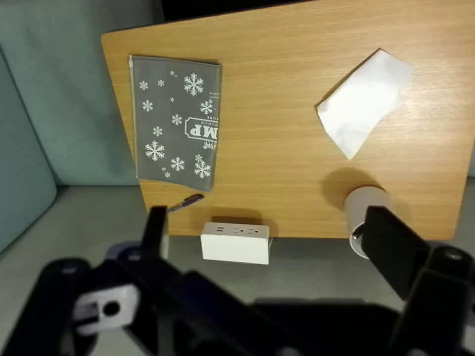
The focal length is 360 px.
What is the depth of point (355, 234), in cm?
65.8
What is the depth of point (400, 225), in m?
0.135
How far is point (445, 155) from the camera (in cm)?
65.8
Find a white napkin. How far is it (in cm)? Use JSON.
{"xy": [364, 99], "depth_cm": 63.6}
